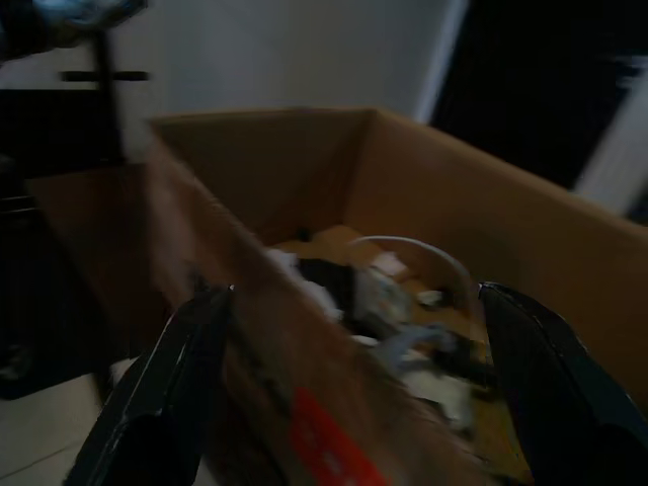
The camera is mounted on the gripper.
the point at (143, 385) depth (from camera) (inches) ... 2.7
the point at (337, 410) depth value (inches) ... 7.9
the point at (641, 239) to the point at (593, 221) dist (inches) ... 1.4
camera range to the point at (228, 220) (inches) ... 9.6
